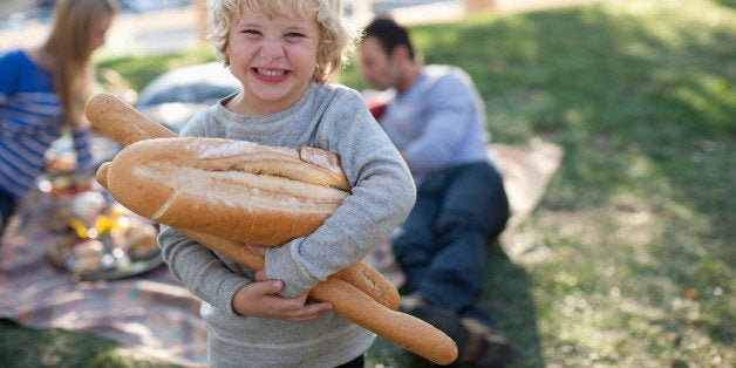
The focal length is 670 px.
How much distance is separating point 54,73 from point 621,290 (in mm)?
3805

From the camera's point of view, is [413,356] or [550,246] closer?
[413,356]

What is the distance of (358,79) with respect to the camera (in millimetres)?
7375

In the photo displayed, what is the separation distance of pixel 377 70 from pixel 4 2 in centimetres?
2065

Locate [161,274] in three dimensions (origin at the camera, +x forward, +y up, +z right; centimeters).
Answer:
(411, -56, -127)

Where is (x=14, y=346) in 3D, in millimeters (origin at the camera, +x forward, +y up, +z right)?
(3428, -831, -1809)

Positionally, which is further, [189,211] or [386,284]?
[386,284]

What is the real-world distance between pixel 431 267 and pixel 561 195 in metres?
1.77

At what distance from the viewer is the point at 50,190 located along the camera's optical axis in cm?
485

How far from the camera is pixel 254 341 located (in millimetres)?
2068

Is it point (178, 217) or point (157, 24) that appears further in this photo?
point (157, 24)

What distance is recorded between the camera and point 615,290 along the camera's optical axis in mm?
3752

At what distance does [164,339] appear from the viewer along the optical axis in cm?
350

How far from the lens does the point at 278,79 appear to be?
1.92 m

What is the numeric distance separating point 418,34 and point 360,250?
7.25 m

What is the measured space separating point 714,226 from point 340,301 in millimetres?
3354

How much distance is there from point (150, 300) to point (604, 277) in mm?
2621

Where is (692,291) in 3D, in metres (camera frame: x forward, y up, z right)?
(3.62, -0.58, 1.75)

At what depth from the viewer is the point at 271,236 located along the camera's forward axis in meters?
1.77

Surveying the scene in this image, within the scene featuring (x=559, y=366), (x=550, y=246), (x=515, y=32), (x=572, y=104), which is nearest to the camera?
(x=559, y=366)

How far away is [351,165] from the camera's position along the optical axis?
186 centimetres

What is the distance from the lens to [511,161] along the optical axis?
5551 mm

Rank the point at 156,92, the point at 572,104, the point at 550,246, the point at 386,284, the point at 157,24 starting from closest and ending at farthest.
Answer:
the point at 386,284 < the point at 550,246 < the point at 156,92 < the point at 572,104 < the point at 157,24
